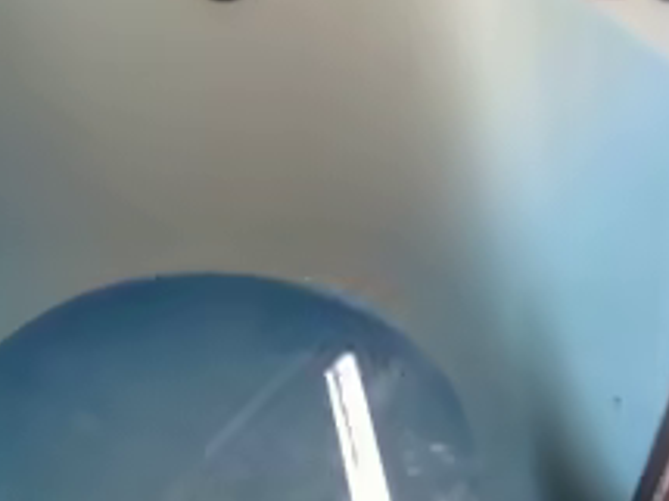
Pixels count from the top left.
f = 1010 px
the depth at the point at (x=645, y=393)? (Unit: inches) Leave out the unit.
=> 3.0
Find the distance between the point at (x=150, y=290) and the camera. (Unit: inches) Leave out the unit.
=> 2.7
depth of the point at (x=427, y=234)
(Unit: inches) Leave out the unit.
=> 2.7
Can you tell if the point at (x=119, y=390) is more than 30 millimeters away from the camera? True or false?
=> true
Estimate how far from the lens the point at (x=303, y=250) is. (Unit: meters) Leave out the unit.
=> 0.069
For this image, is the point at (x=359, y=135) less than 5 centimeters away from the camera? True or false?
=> false
